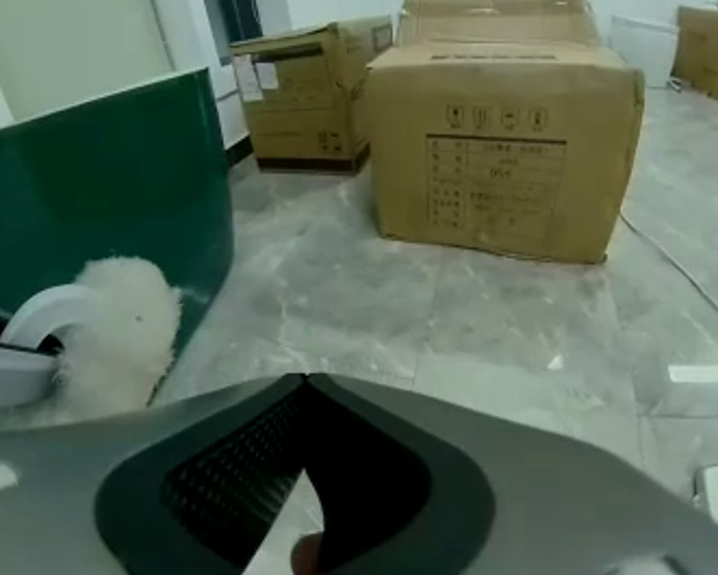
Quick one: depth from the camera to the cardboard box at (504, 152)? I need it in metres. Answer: I'd estimate 0.589 m.
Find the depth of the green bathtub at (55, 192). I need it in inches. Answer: 10.9 in or so.
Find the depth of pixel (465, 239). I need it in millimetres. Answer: Somewhere near 778 mm.
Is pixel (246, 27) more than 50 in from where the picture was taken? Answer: yes
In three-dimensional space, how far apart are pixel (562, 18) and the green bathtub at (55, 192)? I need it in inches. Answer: ~43.9 in
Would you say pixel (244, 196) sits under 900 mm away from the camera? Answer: no
